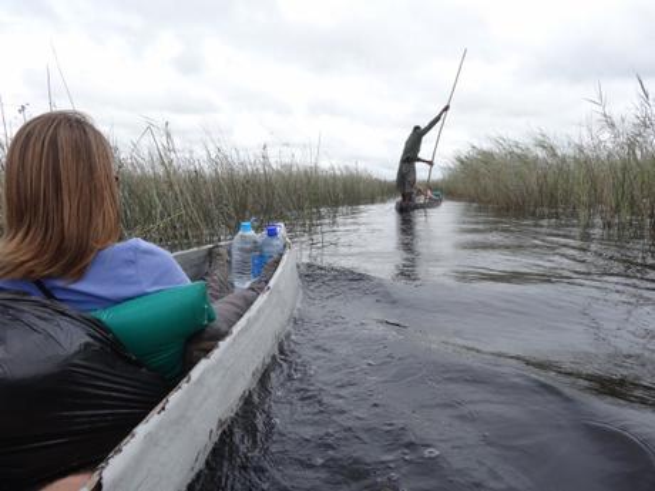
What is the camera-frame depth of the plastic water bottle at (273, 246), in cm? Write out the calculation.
Opposite edges: (269, 225), (275, 258)
Physical span across the view ≈ 31.9 cm
Span in pixels = √((275 − 269)² + (258 − 225)²) = 34 px
Focal length ≈ 510 px
Distance from the camera = focal length × physical span / span in pixels = 510 × 31.9 / 34 = 478.5 cm
